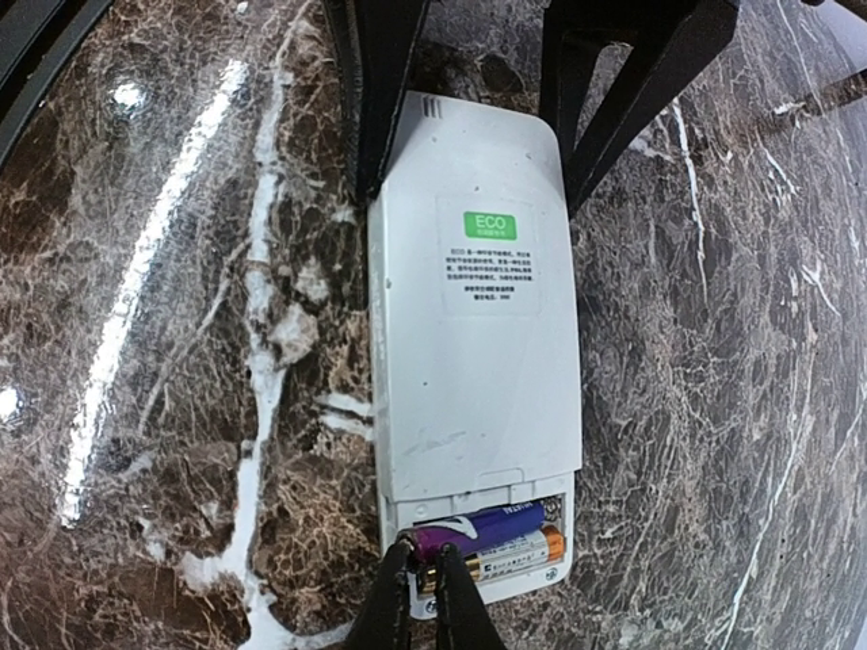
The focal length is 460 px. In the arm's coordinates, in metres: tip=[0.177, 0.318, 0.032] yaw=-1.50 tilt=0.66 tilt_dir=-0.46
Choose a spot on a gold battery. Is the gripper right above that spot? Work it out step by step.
Gold battery: at (534, 549)
Going straight down, the gripper lands at: (391, 530)
Offset right in the picture: about 0.036 m
Offset up in the picture: about -0.006 m
Picture right, in the arm's axes = (cos(yaw), sin(yaw)) = (cos(-1.50), sin(-1.50)) = (0.071, -0.997)
Picture up, in the arm's axes = (-sin(yaw), cos(yaw)) = (0.997, 0.071)
Move = offset right * picture right + offset up * picture up = 0.036 * (0.071, -0.997) + (-0.006) * (0.997, 0.071) = (-0.003, -0.036) m
Target = tip + move = (0.177, 0.318) + (-0.003, -0.036) = (0.174, 0.282) m
Distance to move = sqrt((-0.003)^2 + (-0.036)^2) = 0.036 m
Lined up (within 0.02 m)? 0.036 >= 0.02, so no
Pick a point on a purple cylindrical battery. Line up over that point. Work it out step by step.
Purple cylindrical battery: at (477, 531)
Going straight down, the gripper lands at: (391, 530)
Offset right in the picture: about 0.016 m
Offset up in the picture: about 0.004 m
Picture right, in the arm's axes = (cos(yaw), sin(yaw)) = (cos(-1.50), sin(-1.50)) = (0.071, -0.997)
Picture up, in the arm's axes = (-sin(yaw), cos(yaw)) = (0.997, 0.071)
Move = offset right * picture right + offset up * picture up = 0.016 * (0.071, -0.997) + 0.004 * (0.997, 0.071) = (0.005, -0.016) m
Target = tip + move = (0.177, 0.318) + (0.005, -0.016) = (0.182, 0.302) m
Distance to move = sqrt(0.005^2 + (-0.016)^2) = 0.017 m
Lined up already (within 0.02 m)? 0.017 < 0.02, so yes
